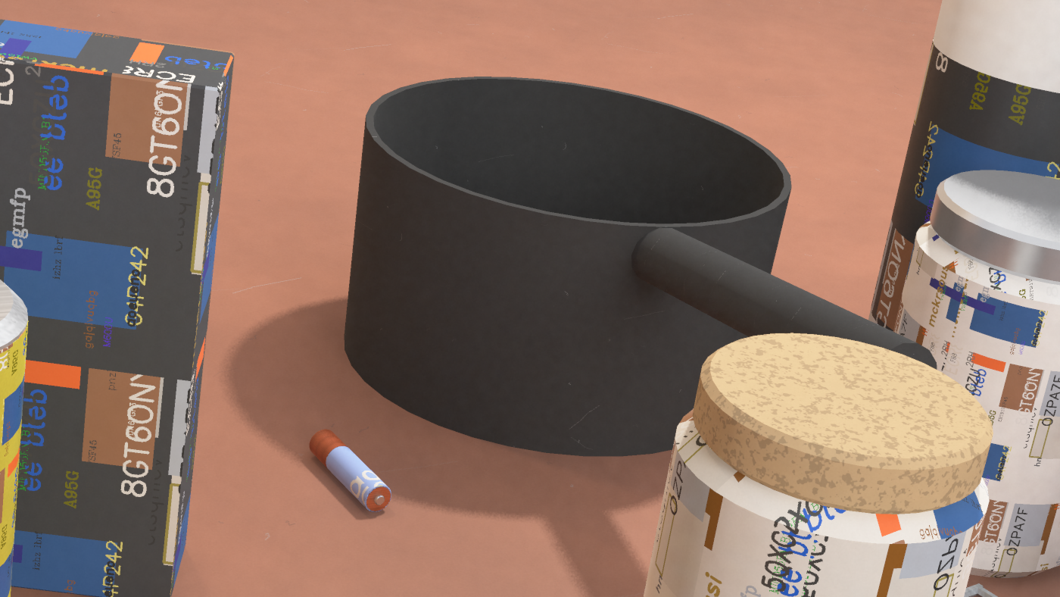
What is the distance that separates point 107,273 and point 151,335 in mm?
23

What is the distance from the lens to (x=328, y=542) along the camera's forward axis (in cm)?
70.4

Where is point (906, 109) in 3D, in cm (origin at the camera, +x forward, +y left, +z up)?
(130.0, -23.3, 11.7)

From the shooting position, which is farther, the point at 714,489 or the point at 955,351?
the point at 955,351

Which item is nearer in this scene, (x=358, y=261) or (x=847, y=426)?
(x=847, y=426)

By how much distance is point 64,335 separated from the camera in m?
0.616

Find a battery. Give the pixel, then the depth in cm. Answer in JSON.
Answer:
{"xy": [350, 470], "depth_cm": 73.4}

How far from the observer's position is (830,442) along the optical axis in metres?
0.492

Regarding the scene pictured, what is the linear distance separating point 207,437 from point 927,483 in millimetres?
340

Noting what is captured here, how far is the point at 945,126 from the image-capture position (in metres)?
0.807

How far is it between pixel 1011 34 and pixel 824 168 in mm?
387

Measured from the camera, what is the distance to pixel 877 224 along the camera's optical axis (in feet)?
3.576

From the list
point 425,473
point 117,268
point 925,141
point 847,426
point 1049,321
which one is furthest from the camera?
point 925,141

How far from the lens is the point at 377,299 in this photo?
80.6 cm

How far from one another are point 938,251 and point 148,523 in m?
0.286

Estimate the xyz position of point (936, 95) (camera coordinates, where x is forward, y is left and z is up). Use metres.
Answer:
(0.811, -0.157, 0.079)

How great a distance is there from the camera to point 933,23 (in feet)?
4.992

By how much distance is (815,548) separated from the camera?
0.493 meters
